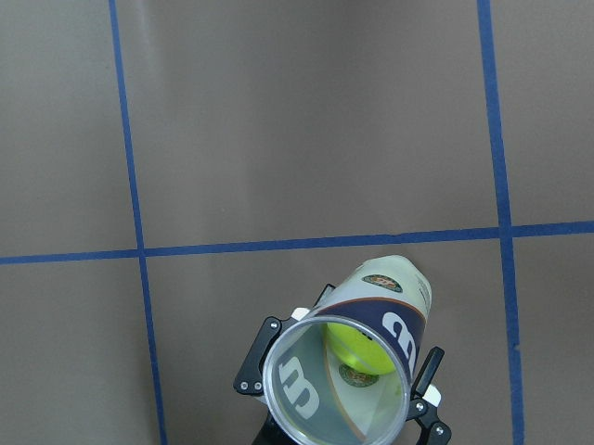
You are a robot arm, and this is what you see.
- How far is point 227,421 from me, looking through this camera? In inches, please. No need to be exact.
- Close to 20 inches.
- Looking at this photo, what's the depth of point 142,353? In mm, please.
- It's about 537 millimetres away.
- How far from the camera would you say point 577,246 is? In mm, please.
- That's 356 millimetres.
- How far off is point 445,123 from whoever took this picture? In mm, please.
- I'd say 385 millimetres.
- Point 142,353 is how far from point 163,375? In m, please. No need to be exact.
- About 0.04 metres.
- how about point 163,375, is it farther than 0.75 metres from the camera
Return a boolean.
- False
